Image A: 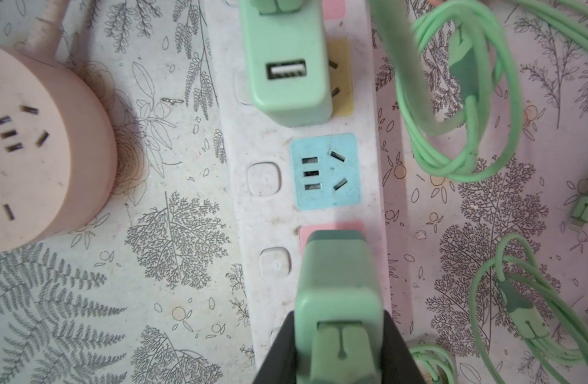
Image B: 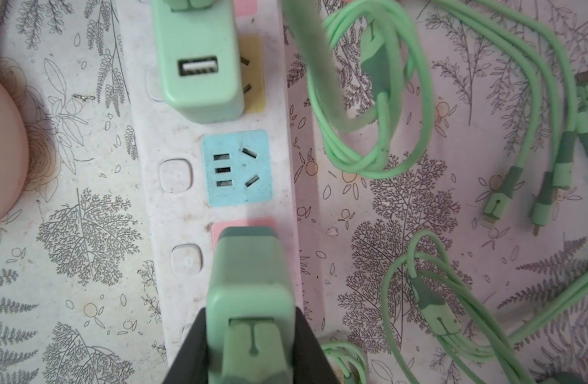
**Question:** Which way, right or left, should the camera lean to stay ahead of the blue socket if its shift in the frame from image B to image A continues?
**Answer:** right

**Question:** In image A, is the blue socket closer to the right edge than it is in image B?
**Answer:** yes

